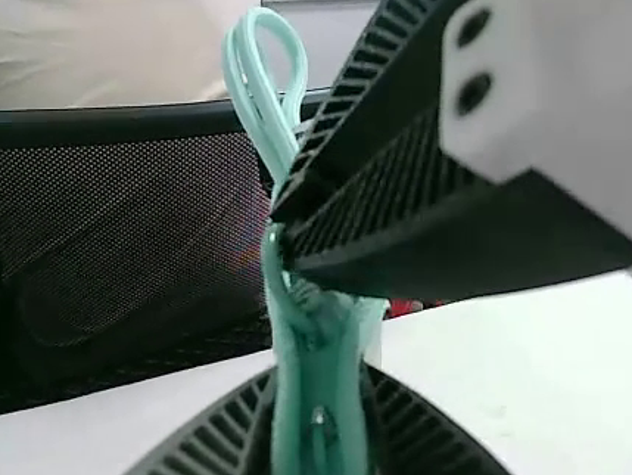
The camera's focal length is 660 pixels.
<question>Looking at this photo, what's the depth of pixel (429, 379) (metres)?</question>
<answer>Close to 0.478 m.</answer>
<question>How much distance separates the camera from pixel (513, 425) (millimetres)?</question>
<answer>About 420 mm from the camera.</answer>
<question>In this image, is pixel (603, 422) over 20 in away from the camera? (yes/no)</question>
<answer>No.</answer>
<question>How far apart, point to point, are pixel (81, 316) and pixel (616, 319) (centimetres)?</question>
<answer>Just about 51.8 cm.</answer>
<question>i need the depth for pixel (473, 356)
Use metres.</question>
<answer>I'd estimate 0.495 m.</answer>
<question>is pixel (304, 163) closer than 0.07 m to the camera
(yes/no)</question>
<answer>No.</answer>
